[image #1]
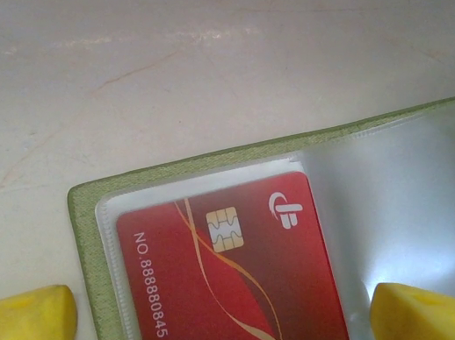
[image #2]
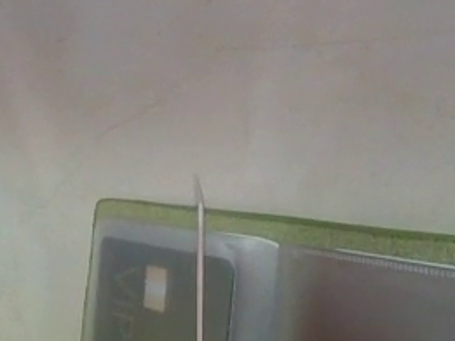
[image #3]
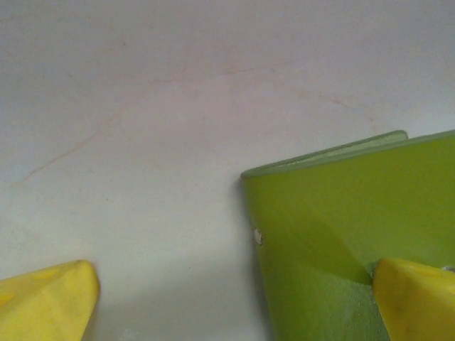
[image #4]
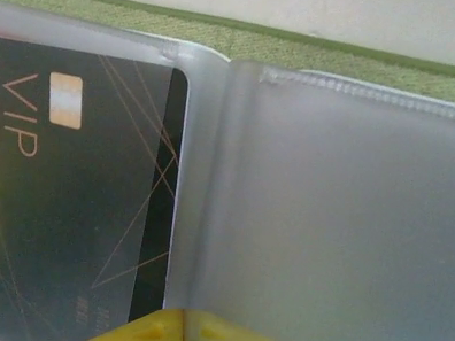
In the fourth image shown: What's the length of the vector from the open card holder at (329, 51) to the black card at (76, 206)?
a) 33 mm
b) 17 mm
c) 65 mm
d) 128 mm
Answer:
c) 65 mm
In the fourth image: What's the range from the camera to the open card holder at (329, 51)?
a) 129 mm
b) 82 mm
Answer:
b) 82 mm
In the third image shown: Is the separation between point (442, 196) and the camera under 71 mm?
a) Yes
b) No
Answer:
b) No
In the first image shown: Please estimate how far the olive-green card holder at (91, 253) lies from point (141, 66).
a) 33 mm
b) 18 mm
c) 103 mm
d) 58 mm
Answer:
d) 58 mm
